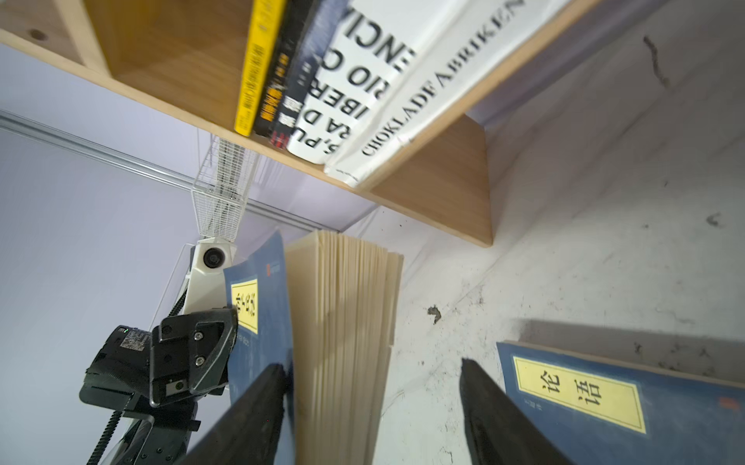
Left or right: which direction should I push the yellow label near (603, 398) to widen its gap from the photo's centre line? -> right
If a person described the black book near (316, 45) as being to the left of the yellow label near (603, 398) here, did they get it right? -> yes
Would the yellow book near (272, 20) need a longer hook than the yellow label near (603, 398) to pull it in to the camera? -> no
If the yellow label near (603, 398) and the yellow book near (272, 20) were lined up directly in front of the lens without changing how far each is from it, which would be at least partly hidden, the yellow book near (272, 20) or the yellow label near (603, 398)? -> the yellow label
